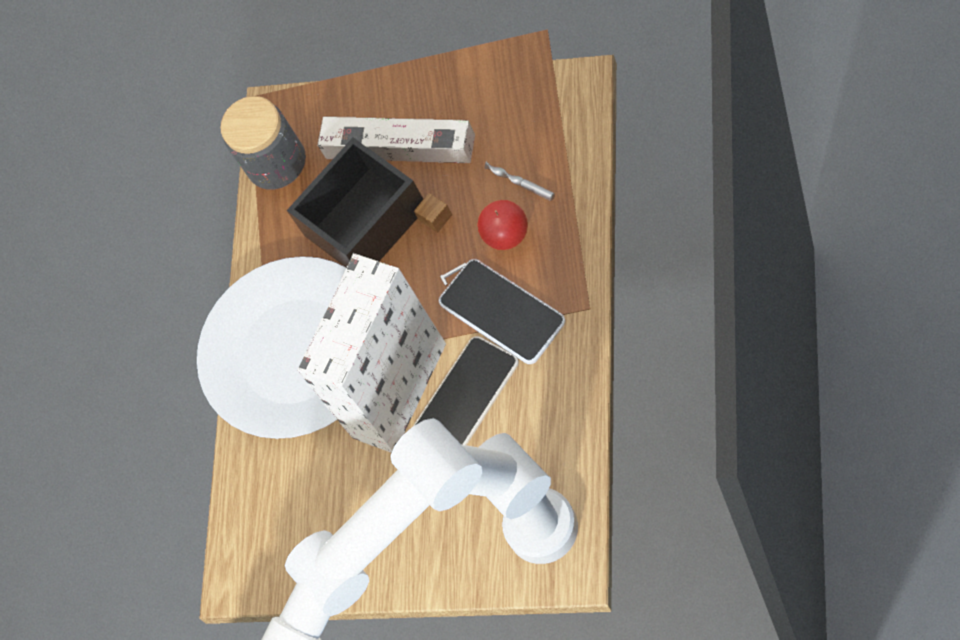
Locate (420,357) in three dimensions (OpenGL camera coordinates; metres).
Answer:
(-0.073, -0.046, -2.561)

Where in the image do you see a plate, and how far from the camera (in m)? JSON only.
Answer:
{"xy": [267, 347], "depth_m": 2.676}

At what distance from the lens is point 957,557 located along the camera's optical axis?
3034 millimetres

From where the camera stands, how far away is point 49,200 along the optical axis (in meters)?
3.65

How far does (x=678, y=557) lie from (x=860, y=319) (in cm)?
46.6

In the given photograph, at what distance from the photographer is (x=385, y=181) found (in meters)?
2.73

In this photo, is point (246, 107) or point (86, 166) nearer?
point (246, 107)

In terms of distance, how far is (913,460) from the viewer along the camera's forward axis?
3107mm

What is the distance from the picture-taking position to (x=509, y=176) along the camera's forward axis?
105.78 inches

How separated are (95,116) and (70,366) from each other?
0.48 metres

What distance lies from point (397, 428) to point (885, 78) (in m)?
1.22

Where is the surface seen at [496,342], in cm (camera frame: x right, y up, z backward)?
(2.1, -2.8, -260.1)

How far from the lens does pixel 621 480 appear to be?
3.20 meters

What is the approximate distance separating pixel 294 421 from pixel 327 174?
1.056ft

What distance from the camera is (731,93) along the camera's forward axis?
215.2 cm

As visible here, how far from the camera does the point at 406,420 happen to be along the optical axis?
2.58m

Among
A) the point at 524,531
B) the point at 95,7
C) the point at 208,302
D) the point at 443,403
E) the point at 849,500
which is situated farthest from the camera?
the point at 95,7

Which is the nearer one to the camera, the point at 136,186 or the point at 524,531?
the point at 524,531
